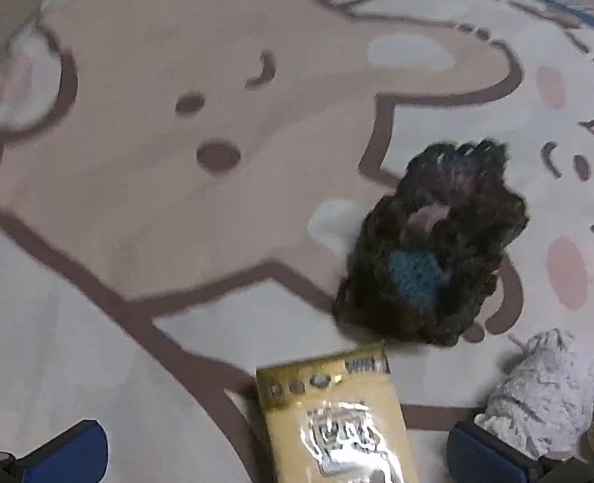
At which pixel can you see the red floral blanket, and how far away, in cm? No red floral blanket in view, so I can't say.
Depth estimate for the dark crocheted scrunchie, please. 20.7 cm.
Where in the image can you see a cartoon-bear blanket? (141, 161)
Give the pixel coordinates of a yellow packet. (341, 451)
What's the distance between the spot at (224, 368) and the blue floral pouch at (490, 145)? I don't see any blue floral pouch in this image.
